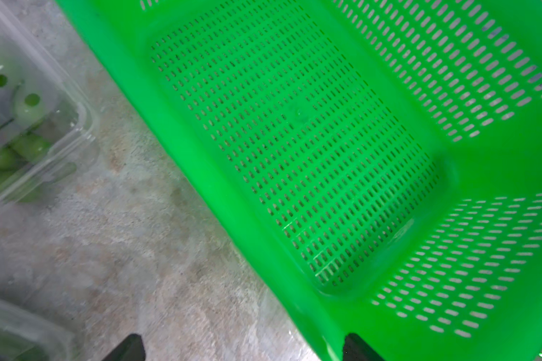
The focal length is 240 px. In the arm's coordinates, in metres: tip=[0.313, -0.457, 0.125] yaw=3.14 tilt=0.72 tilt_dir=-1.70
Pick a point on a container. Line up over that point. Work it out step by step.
Container: pixel (1, 117)
Going straight down, the gripper lands at: (230, 305)
Error right in the picture ≈ -0.159 m
Error up in the picture ≈ 0.122 m
Picture right, in the arm's axes = (cos(yaw), sin(yaw)) = (cos(3.14), sin(3.14)) = (-1.000, 0.002)
Picture up, in the arm's axes = (-sin(yaw), cos(yaw)) = (-0.002, -1.000)
Move = error right × picture right + error up × picture up = -0.159 × (-1.000, 0.002) + 0.122 × (-0.002, -1.000) = (0.159, -0.122) m
Target = tip + move = (0.313, -0.457) + (0.159, -0.122) = (0.472, -0.579) m
Distance to move = √(0.159² + (-0.122)²) = 0.200 m
Lined up to begin with (within 0.02 m)? 0.200 ≥ 0.02, so no
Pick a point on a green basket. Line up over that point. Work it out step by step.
Green basket: pixel (375, 125)
Going straight down, the gripper lands at: (230, 305)
Error right in the picture ≈ 0.144 m
Error up in the picture ≈ 0.157 m
Picture right, in the arm's axes = (cos(yaw), sin(yaw)) = (cos(3.14), sin(3.14)) = (-1.000, 0.002)
Picture up, in the arm's axes = (-sin(yaw), cos(yaw)) = (-0.002, -1.000)
Move = error right × picture right + error up × picture up = 0.144 × (-1.000, 0.002) + 0.157 × (-0.002, -1.000) = (-0.144, -0.157) m
Target = tip + move = (0.313, -0.457) + (-0.144, -0.157) = (0.169, -0.614) m
Distance to move = √((-0.144)² + (-0.157)²) = 0.213 m
Lined up to begin with (within 0.02 m)? 0.213 ≥ 0.02, so no
